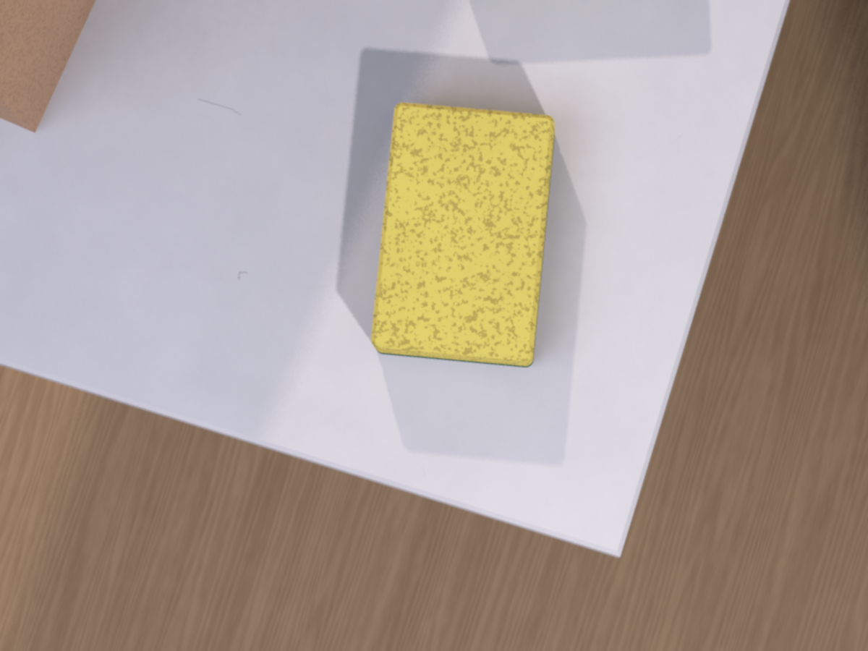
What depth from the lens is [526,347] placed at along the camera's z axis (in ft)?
3.710

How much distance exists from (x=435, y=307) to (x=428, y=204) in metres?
0.046

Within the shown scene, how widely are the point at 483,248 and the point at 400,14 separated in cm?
12.3

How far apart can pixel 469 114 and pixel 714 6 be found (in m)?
0.126

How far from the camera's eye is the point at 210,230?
3.858 feet

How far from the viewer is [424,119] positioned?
1.144 m

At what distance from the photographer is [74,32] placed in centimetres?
118.0

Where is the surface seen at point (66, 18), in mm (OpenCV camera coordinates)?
(-163, -136, 1157)

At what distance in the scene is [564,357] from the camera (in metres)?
1.161

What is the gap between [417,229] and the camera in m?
1.139

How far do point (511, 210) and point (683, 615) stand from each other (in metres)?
0.866

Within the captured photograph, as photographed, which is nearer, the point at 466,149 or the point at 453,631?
the point at 466,149

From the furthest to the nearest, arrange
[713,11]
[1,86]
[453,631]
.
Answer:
[453,631], [713,11], [1,86]

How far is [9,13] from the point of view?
3.523 ft

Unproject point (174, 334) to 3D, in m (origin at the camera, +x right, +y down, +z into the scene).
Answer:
(-0.117, 0.004, 1.171)

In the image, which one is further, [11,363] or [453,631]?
[453,631]

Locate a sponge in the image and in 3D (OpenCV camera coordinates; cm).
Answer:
[463,234], at (1.3, -4.0, 113.8)

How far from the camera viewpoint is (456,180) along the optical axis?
3.742ft
